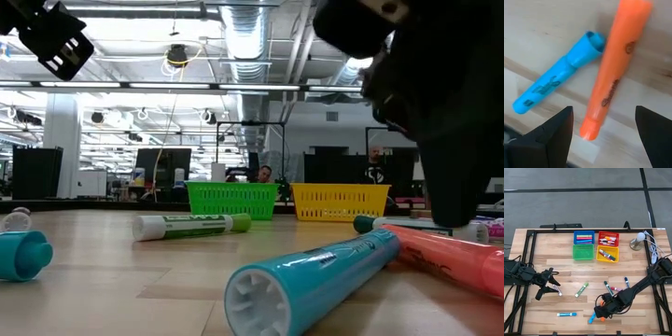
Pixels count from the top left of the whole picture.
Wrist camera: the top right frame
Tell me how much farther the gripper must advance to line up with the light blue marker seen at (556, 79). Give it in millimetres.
18 millimetres
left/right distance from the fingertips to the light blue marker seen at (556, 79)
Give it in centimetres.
Left by 3.7 centimetres
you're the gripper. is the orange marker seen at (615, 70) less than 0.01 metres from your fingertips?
Nope
